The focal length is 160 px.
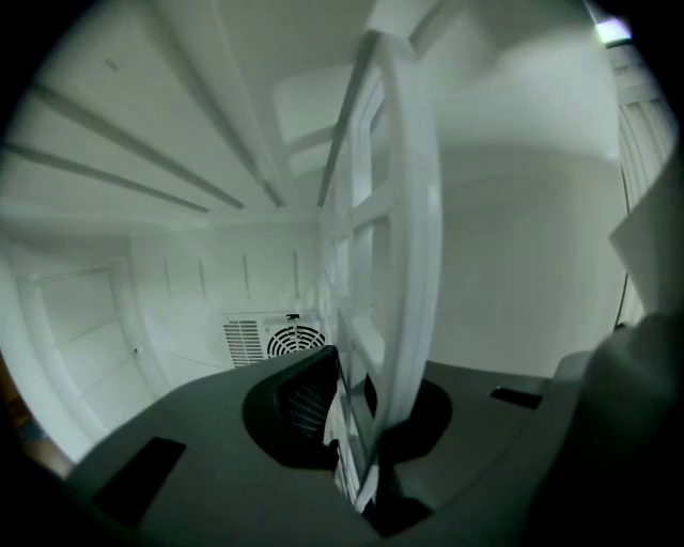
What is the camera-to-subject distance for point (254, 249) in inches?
6.75

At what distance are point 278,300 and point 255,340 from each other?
0.211 ft

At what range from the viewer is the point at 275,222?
0.564 ft

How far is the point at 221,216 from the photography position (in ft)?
0.515

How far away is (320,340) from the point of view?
0.190 metres

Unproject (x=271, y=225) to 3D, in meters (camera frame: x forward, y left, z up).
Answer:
(0.172, 0.081, 0.052)

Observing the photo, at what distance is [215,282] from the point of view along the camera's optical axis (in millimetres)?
166

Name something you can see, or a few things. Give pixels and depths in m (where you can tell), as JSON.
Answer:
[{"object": "white shelf", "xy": [412, 247]}, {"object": "round fan grille", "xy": [295, 340], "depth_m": 0.185}]

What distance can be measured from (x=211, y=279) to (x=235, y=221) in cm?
7.7

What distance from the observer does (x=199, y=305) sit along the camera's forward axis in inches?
6.45

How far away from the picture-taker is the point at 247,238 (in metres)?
0.168

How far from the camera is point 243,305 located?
176mm

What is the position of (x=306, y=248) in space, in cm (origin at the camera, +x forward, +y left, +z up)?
(18.4, 4.3, 2.7)

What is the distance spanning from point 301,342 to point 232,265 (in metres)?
0.125

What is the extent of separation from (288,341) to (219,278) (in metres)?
0.114
